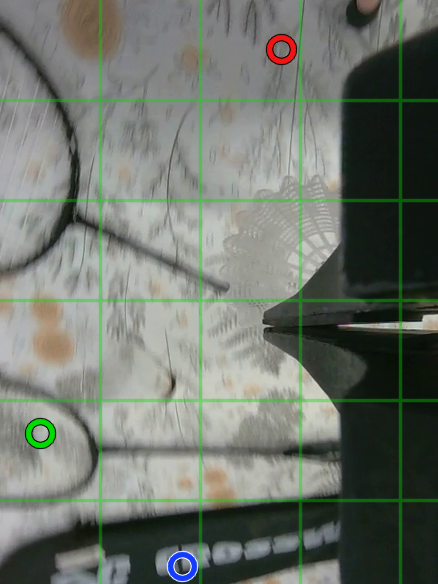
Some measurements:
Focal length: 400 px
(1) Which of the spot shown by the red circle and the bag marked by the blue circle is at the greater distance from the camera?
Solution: The bag marked by the blue circle
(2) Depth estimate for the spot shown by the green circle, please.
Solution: 42.4 cm
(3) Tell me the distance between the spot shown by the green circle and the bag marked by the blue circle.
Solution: 30.9 cm
